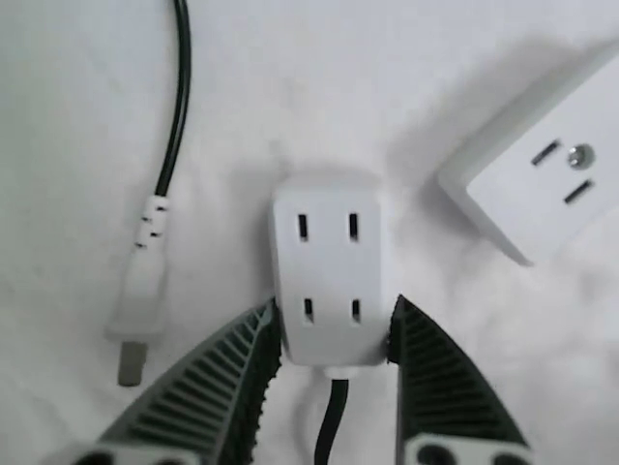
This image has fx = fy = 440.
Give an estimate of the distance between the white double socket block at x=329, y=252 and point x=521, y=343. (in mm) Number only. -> 61
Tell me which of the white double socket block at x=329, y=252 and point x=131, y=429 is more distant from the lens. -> white double socket block at x=329, y=252
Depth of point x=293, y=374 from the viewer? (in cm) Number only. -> 12.9
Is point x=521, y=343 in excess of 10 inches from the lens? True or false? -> False.
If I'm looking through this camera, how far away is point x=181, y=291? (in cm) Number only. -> 11.7
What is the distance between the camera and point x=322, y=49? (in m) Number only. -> 0.096
